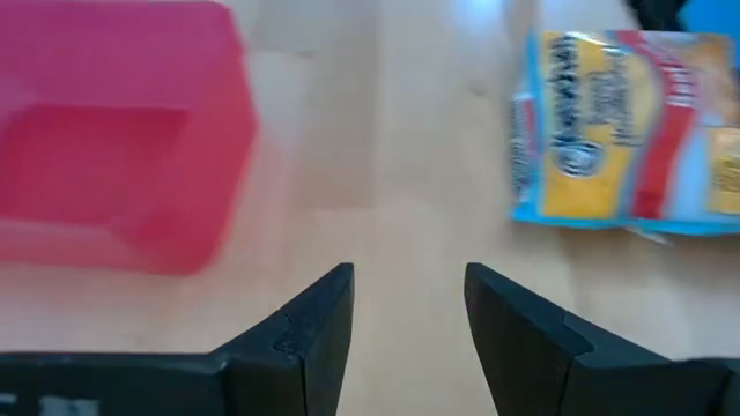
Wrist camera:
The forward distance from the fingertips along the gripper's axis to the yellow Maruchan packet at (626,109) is 0.095 m.
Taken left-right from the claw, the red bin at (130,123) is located 0.166 m left.
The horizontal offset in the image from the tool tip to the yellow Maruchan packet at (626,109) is 0.115 m right.
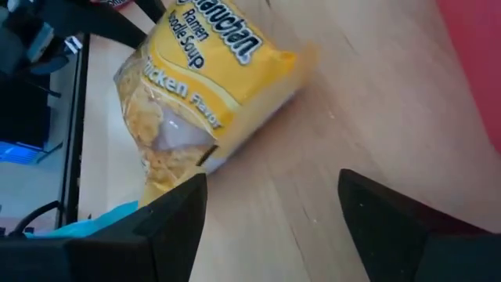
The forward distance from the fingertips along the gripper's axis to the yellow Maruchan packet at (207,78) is 0.024 m.
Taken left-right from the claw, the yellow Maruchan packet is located 0.030 m left.
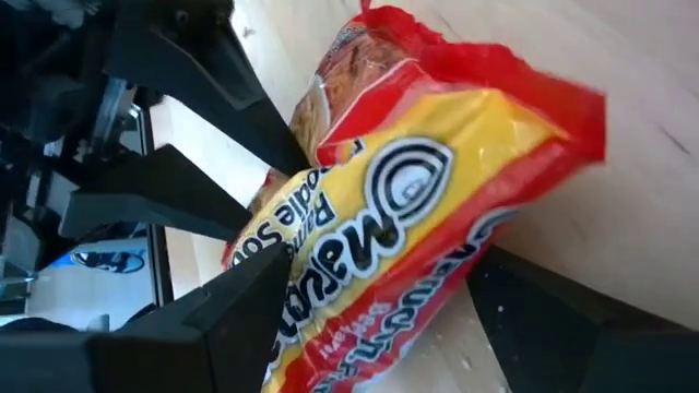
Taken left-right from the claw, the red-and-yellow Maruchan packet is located 0.009 m right.
